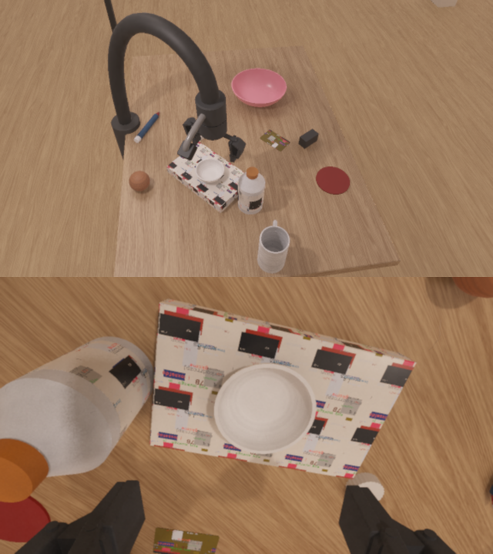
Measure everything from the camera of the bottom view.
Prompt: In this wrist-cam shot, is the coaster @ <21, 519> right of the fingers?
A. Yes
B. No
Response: B

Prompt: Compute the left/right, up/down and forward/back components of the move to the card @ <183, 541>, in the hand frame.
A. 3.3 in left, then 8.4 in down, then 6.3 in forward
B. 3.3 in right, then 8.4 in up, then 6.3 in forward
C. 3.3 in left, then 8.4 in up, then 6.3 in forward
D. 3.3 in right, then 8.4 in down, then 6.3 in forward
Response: A

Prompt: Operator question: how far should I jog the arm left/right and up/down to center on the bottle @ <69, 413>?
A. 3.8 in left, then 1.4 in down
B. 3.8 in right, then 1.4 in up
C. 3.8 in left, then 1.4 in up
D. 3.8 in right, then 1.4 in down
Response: C

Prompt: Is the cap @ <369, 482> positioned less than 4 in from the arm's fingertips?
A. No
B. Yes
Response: A

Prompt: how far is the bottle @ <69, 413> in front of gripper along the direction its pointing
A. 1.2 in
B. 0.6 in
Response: A

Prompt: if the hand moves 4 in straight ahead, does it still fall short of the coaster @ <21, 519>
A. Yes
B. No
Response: A

